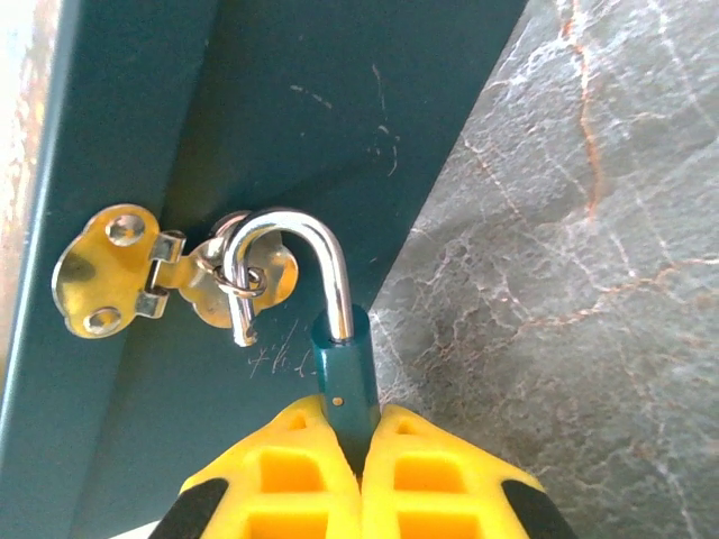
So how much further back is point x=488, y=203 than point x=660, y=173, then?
2.2 centimetres
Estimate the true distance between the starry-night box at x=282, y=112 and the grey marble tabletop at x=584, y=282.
6.0 centimetres
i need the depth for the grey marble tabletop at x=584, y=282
7.9 centimetres
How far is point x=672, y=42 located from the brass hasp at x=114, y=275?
9.5 centimetres
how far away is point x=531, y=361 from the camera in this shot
8.5 centimetres
